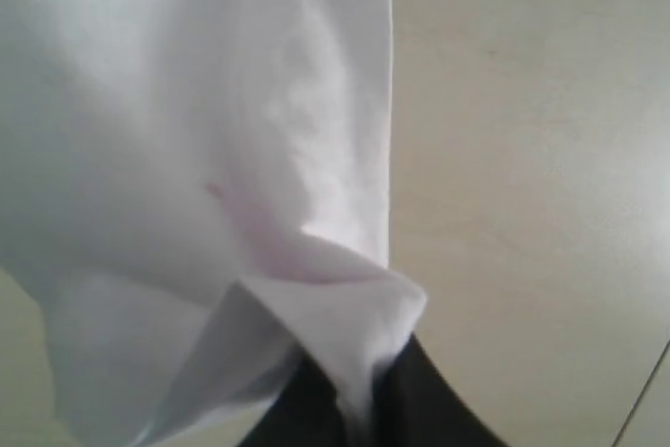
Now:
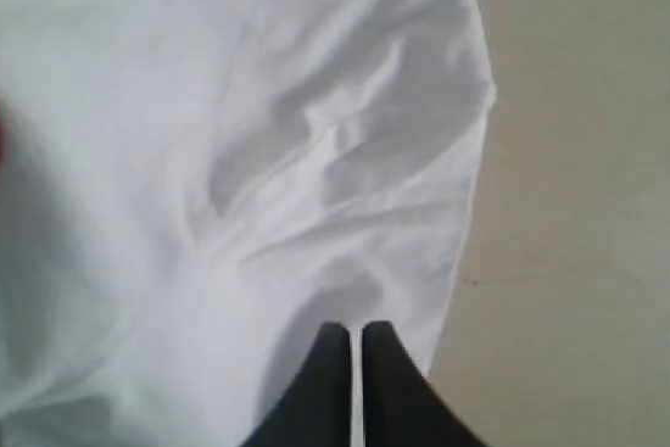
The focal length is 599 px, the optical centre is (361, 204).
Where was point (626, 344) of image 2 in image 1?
[472, 102]
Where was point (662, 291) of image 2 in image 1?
[508, 55]
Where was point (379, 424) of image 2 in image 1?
on the gripper
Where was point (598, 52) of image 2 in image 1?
out of view
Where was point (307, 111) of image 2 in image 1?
out of view
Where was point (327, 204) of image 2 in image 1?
out of view
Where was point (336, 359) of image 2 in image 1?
on the gripper
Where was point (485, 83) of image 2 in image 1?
out of view
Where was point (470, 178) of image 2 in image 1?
out of view
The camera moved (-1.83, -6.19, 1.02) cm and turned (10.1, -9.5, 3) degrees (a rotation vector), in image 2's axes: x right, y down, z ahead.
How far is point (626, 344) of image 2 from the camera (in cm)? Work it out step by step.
In image 1: (472, 102)
Lens distortion: small
Without the rotation = (472, 102) rotated by (-10.1, 9.5, -3) degrees = (574, 198)
Shift in y = 198 − 344 = -146 px
Pixels from centre = 198 − 204 = -6 px
Depth = (focal length × move down − pixels from centre × move ahead) / shift = (599 × (-6.19) − (-6) × 1.02) / (-146) = (-3707.81 − (-6.12)) / (-146) = -3701.69 / (-146) = 25.4 cm
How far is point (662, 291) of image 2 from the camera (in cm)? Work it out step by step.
In image 1: (508, 55)
Lens distortion: small
Without the rotation = (508, 55) rotated by (-10.1, 9.5, -3) degrees = (607, 148)
Shift in y = 148 − 291 = -143 px
Pixels from centre = 148 − 204 = -56 px
Depth = (focal length × move down − pixels from centre × move ahead) / shift = (599 × (-6.19) − (-56) × 1.02) / (-143) = (-3707.81 − (-57.12)) / (-143) = -3650.69 / (-143) = 25.5 cm
